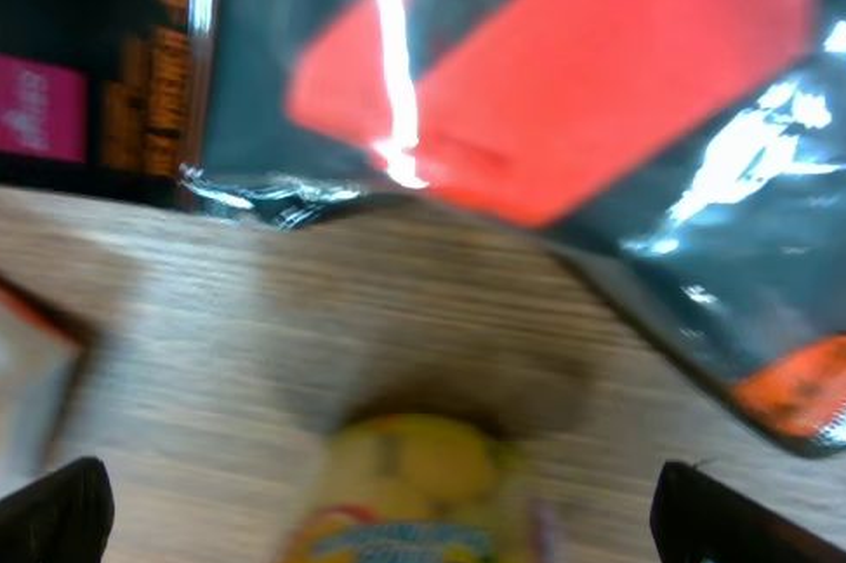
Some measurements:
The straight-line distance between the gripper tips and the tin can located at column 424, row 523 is 0.010 m.
